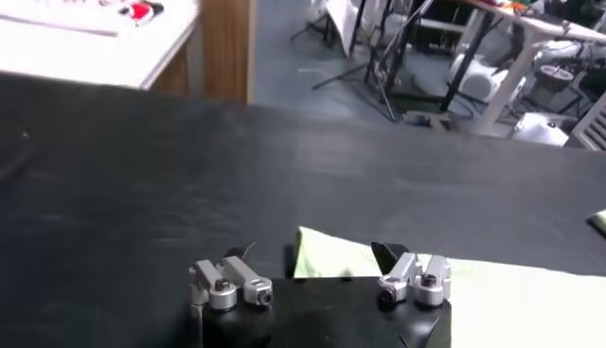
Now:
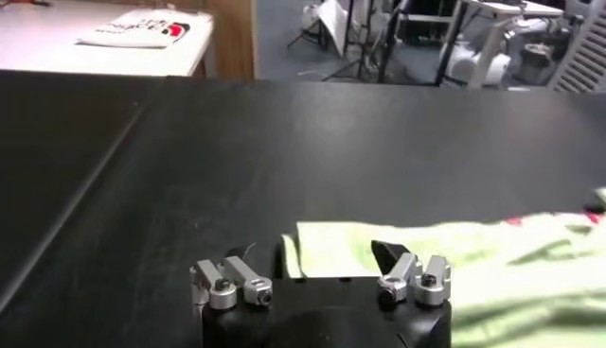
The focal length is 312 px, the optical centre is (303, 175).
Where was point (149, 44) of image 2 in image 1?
[95, 28]
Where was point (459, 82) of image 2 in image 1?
[470, 99]
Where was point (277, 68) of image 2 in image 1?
[277, 62]
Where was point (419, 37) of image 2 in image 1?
[430, 44]
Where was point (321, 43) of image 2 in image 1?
[327, 40]
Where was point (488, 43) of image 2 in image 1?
[517, 65]
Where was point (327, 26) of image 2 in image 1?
[334, 21]
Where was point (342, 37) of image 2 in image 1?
[349, 35]
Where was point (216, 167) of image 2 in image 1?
[130, 323]
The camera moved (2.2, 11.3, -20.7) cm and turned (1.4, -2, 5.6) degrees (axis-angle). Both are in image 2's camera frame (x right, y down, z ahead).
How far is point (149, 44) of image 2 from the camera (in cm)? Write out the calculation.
In image 1: (95, 28)
Lens distortion: small
With the camera's turn undone = (95, 28) rotated by (-1.4, 2, -5.6) degrees = (100, 60)
Shift in x = 100 - 149 = -49 px
Pixels from centre = 100 - 303 = -203 px
Depth = (focal length * move right - pixels from centre * move ahead) / shift = (312 * 2.2 - (-203) * (-20.7)) / (-49) = (686.4 - 4202.1) / (-49) = -3515.7 / (-49) = 71.7 cm
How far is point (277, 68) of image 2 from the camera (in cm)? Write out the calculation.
In image 1: (277, 62)
Lens distortion: small
With the camera's turn undone = (277, 62) rotated by (-1.4, 2, -5.6) degrees = (278, 73)
Shift in y = 73 - 68 = 5 px, too small to triangulate
Depth by eye ~ 278.8 cm
